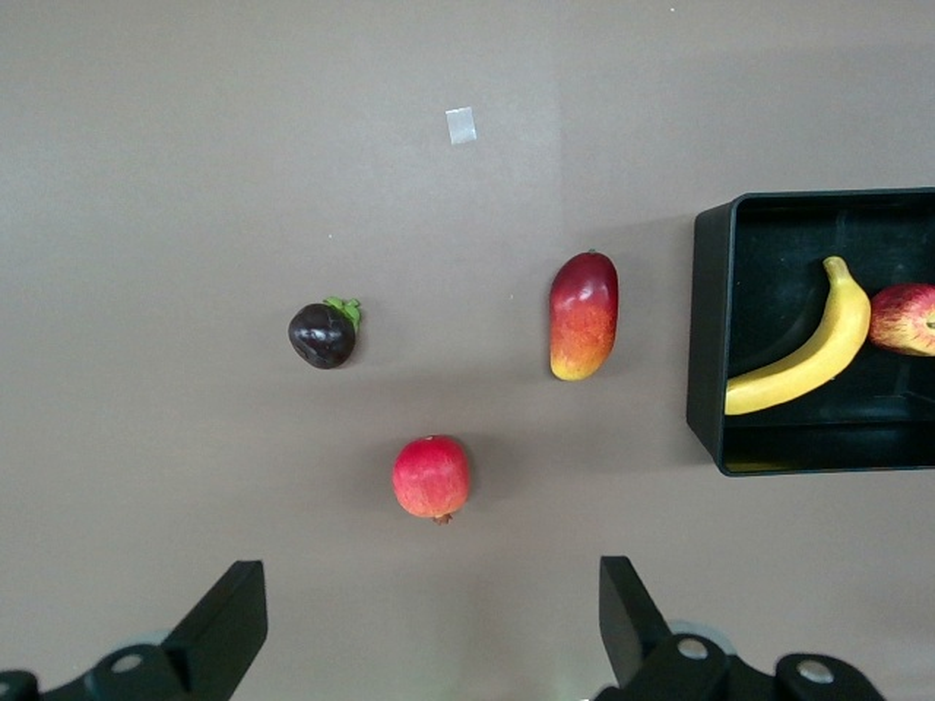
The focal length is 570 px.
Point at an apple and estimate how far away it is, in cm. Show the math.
Pixel: (905, 319)
Edge pixels: (901, 284), (901, 352)
Apparent size = 352 - 284 = 68 px
Physical size: about 6.5 cm
Depth = focal length * physical size / apparent size = 570 * 6.5 / 68 = 54.5 cm
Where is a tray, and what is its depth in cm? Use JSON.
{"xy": [706, 336], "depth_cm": 51.7}
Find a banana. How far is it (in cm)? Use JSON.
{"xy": [799, 367], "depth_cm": 54.1}
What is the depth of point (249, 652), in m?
0.137
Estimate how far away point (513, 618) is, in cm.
63.3
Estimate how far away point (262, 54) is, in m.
0.511
